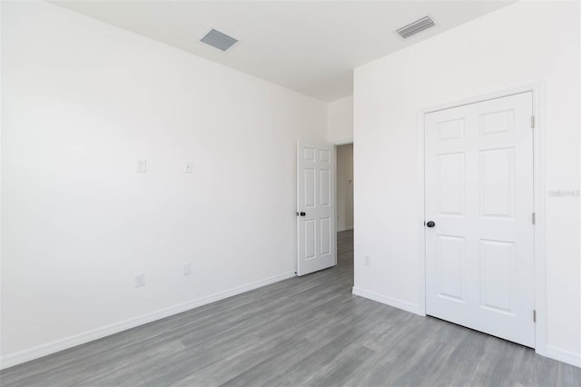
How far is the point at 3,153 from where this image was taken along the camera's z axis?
80.2 inches

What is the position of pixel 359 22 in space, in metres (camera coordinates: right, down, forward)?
(0.64, -1.58, 2.48)

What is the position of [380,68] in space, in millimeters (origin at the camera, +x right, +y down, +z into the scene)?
(1063, -1468, 3148)

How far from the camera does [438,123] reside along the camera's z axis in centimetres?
271

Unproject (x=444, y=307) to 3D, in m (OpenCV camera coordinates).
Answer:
(1.54, 1.14, 2.68)

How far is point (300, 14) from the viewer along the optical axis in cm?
236

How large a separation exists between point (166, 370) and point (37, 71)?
258 centimetres

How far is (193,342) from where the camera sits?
2375 mm

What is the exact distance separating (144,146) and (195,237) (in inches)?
44.3

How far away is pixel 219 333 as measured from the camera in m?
2.51

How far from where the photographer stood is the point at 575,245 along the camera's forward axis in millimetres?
2002

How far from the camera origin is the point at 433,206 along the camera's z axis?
9.06 feet

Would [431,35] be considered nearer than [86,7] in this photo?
No

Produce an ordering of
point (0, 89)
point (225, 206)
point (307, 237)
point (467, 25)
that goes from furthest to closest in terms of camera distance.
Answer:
1. point (307, 237)
2. point (225, 206)
3. point (467, 25)
4. point (0, 89)

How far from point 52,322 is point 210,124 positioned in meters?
2.38

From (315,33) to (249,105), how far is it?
1319 millimetres

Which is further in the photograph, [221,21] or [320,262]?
[320,262]

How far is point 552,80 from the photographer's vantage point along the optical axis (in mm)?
2094

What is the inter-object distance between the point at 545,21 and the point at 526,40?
0.15 meters

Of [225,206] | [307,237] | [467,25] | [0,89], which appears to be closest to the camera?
[0,89]

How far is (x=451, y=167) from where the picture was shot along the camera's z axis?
8.63ft

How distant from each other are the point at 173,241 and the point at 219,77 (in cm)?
202

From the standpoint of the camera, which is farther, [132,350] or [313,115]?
[313,115]
